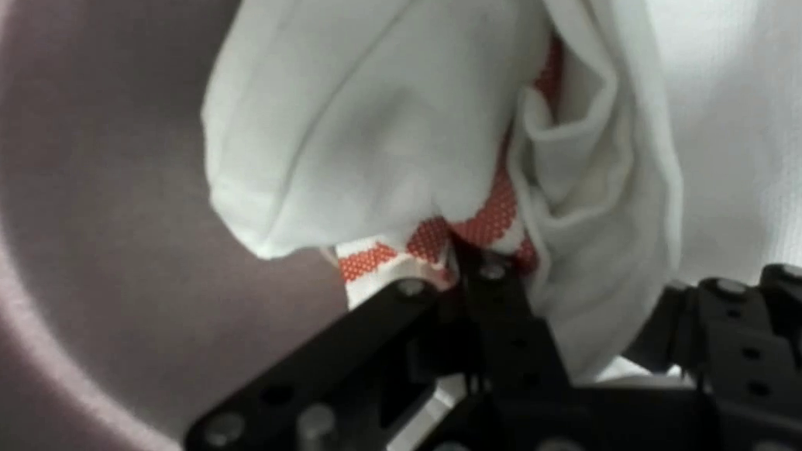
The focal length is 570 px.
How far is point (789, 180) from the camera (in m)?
0.14
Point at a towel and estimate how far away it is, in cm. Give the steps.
Position in the image: (435, 105)
Endpoints: (205, 142), (672, 142)
Size in pixels = 672 - 205 = 467 px
Actual size ~ 10.8 cm
Depth = focal length * actual size / size in pixels = 570 * 10.8 / 467 = 13.2 cm
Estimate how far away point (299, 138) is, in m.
0.13
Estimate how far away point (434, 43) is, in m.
0.13
